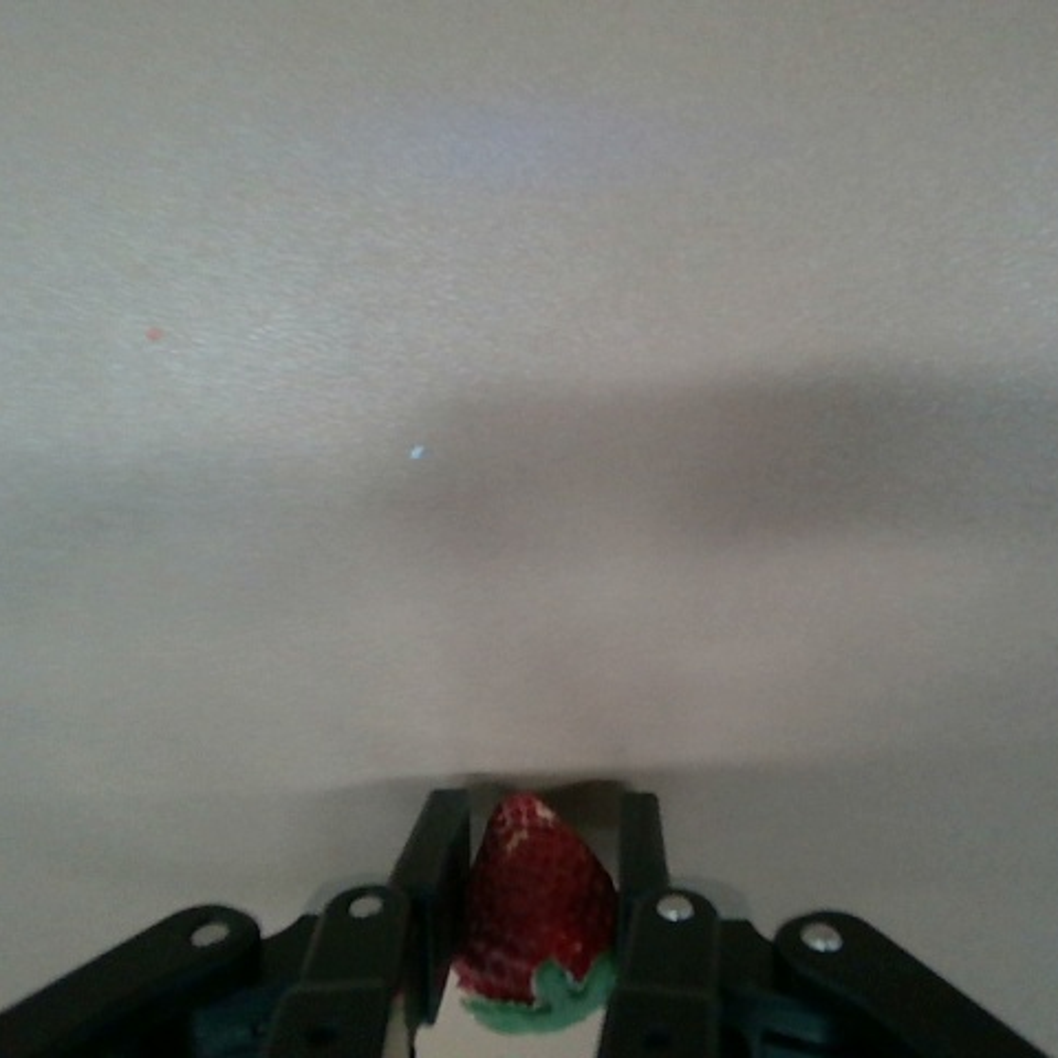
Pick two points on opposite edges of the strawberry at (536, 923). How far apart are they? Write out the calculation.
Real span ≈ 3.2 cm
Opposite edges: (527, 1007), (549, 810)
Apparent span = √((549 − 527)² + (1007 − 810)²) = 198 px
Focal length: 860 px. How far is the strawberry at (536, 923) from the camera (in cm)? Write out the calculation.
Depth = focal length × real span / apparent span = 860 × 3.2 / 198 = 13.9 cm
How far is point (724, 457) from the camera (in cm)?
15.2
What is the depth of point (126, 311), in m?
0.15
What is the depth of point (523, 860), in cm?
14.8
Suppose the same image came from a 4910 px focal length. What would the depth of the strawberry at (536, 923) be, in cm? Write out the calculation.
Depth = focal length × real span / apparent span = 4910 × 3.2 / 198 = 79.4 cm
